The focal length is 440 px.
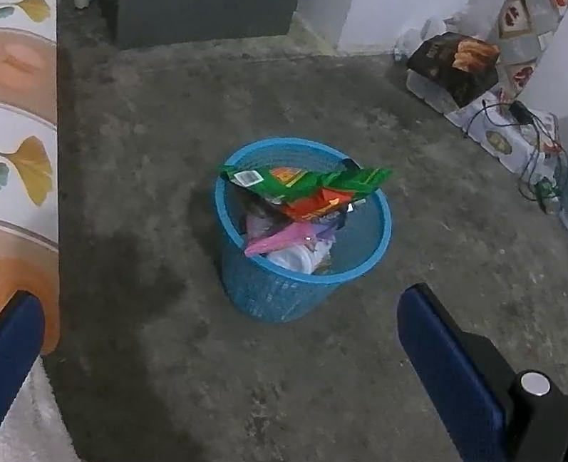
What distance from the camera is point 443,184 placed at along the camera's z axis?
1051mm

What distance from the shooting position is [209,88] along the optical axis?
1.06 metres

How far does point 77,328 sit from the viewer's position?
0.62 m

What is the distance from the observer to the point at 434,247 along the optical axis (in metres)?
0.92

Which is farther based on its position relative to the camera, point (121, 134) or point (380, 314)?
point (121, 134)

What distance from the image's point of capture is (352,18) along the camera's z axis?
4.077ft

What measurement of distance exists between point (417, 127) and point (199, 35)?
67.4 centimetres

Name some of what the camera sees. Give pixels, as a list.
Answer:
- blue basket (303, 244)

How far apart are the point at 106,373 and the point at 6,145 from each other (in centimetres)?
46.8

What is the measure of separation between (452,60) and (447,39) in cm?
10.2

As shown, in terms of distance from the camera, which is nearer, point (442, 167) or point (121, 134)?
point (121, 134)

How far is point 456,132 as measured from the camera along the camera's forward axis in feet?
3.99

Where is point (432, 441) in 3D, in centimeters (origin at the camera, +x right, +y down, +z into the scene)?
(26.0, 36.0, 65.8)

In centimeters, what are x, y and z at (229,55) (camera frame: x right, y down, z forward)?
(-14.6, -49.5, 116.7)

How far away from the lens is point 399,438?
2.137 feet

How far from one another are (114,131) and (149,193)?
0.643 feet

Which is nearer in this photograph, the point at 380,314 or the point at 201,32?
the point at 380,314

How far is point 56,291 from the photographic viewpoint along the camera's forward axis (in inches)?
9.05
